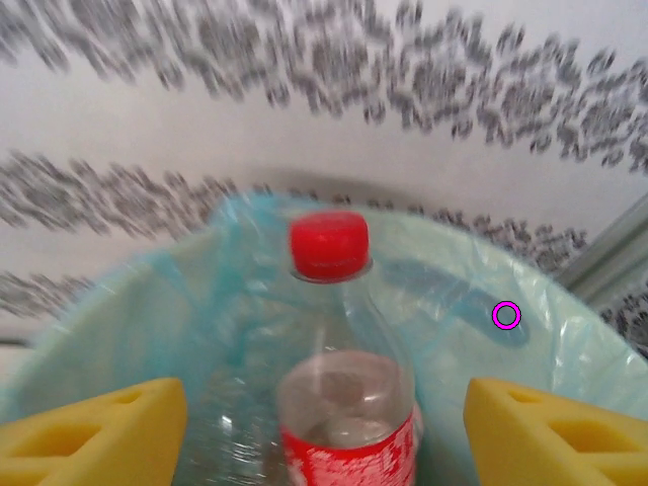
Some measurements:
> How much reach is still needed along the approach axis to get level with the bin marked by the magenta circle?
4.3in
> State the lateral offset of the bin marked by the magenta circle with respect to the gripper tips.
right by 3.9in
